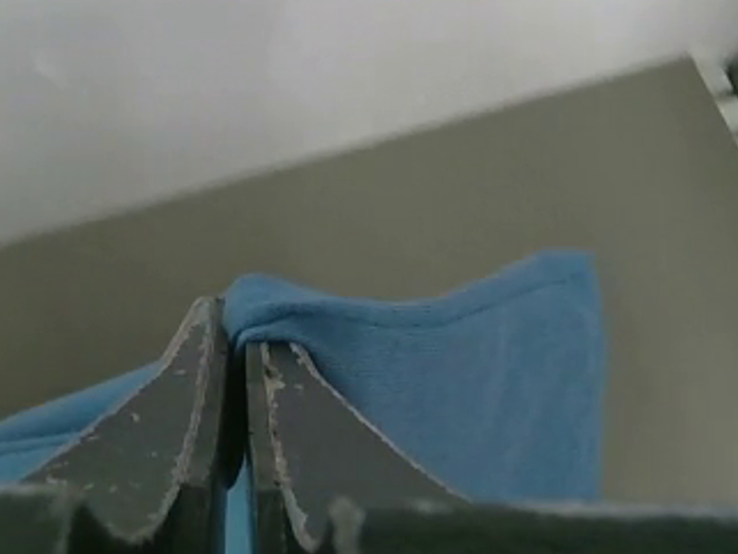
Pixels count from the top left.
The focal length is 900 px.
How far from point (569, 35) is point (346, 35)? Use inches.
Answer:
5.8
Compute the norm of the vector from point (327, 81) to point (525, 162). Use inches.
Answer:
5.7
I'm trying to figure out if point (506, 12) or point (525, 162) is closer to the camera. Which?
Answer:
point (506, 12)
